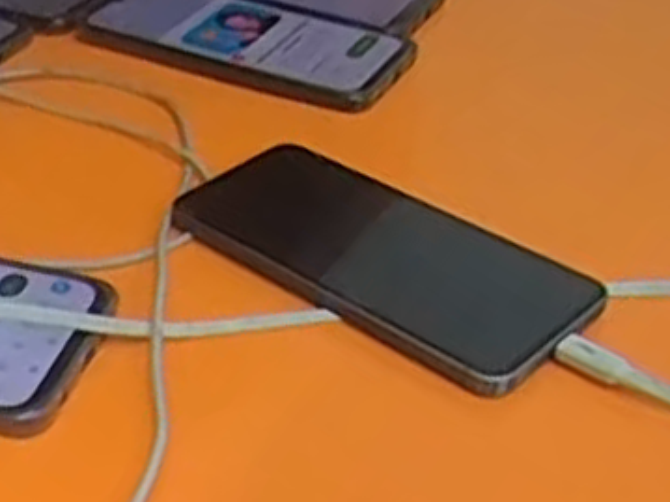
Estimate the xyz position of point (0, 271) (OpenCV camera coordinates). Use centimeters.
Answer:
(-12.6, 0.8, 44.9)

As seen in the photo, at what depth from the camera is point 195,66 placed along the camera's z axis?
0.61m

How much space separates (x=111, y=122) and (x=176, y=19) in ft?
0.36

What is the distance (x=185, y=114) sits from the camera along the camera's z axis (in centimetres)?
57.4

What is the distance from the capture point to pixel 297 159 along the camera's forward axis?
527mm

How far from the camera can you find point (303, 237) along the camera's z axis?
0.50 m

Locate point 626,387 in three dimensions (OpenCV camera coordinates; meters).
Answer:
(0.096, 0.045, 0.428)

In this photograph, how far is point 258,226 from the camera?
19.46 inches

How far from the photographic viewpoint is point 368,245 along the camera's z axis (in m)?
0.50

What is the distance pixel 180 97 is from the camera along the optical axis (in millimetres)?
583

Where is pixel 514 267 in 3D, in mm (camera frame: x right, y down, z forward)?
(67, 6, 482)

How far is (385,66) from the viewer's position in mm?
619

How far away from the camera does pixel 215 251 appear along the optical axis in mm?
490
